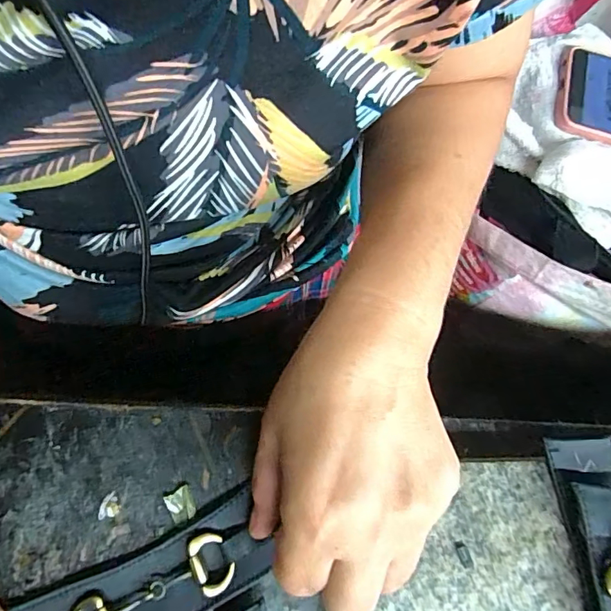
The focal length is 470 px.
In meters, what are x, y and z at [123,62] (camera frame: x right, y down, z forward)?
(-0.075, -0.100, 0.178)

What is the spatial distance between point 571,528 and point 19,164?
1.042 feet

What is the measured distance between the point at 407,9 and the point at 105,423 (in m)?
0.245

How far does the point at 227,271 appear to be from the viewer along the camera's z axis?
1.046 feet

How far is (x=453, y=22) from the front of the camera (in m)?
0.191

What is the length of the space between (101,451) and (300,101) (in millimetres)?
198

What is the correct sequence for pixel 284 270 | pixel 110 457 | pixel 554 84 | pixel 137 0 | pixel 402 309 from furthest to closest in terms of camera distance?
pixel 554 84, pixel 284 270, pixel 110 457, pixel 402 309, pixel 137 0

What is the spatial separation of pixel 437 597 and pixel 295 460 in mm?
108

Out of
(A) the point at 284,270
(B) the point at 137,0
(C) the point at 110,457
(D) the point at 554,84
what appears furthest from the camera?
(D) the point at 554,84

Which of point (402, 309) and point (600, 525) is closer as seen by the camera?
point (402, 309)

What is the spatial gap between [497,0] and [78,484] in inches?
11.77

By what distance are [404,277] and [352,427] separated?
0.225ft

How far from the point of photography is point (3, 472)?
0.761 ft

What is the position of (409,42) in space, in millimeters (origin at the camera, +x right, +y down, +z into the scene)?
(47, -121, 206)

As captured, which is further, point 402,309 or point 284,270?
point 284,270

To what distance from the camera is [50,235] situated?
0.886 feet

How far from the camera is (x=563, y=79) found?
38.8 cm

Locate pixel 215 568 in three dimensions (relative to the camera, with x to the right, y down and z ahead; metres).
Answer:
(-0.044, 0.123, 0.238)

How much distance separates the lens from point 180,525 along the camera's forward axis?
24.4cm

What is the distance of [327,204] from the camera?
36.0cm

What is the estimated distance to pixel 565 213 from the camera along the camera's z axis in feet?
1.241

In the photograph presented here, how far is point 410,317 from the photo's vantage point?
211 mm
